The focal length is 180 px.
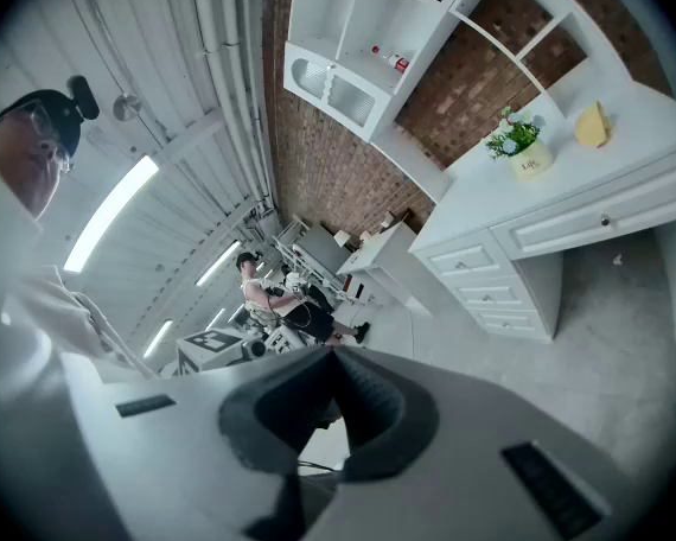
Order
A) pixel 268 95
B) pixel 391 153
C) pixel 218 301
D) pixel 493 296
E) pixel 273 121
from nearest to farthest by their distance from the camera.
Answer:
pixel 493 296, pixel 391 153, pixel 268 95, pixel 273 121, pixel 218 301

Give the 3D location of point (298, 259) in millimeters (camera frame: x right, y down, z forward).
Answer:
(-735, -205, 3259)

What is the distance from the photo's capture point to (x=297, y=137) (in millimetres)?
1560

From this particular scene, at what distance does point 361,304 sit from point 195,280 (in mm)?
3283

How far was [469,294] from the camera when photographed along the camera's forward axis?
2.459 feet

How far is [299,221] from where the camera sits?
3.46 meters

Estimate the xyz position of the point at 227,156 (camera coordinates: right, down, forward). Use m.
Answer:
(-1.501, -1.535, 1.899)

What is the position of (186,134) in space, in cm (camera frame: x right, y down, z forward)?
(-150.5, -132.9, 115.1)

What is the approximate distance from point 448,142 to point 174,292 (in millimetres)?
4262

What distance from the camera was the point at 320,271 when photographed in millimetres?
3005

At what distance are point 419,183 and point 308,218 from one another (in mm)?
2579

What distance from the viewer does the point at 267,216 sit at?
3.75 metres

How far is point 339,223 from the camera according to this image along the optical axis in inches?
101.57

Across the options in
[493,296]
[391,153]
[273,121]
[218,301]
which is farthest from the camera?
[218,301]

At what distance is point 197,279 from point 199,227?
1.11 metres

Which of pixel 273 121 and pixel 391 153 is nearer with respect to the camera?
pixel 391 153

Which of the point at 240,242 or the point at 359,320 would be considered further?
the point at 240,242

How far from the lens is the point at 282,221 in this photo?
4.35 meters

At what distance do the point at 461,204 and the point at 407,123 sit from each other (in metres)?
0.67

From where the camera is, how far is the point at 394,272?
1.42 meters

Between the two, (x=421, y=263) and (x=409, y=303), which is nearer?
(x=421, y=263)

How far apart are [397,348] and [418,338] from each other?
0.22 metres

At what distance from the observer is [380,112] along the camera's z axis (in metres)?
0.63
